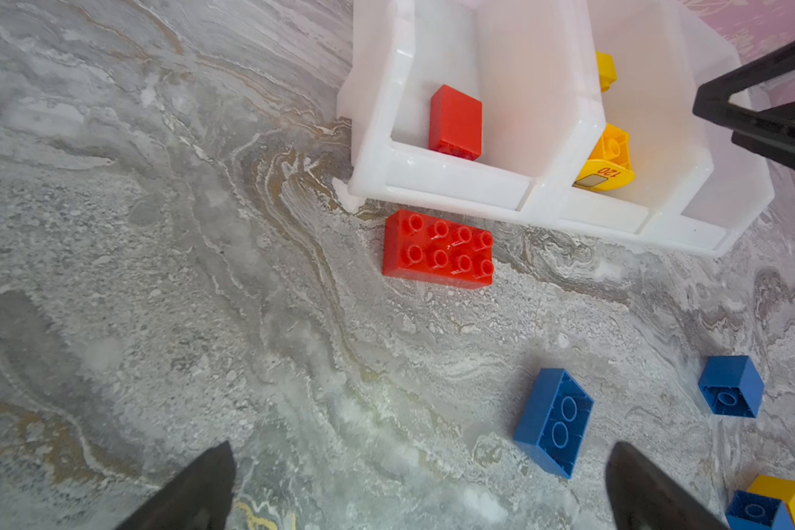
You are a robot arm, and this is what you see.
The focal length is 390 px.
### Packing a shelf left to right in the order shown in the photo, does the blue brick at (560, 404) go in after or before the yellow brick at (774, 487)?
Before

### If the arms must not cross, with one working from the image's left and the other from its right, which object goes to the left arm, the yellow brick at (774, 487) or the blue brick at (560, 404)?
The blue brick

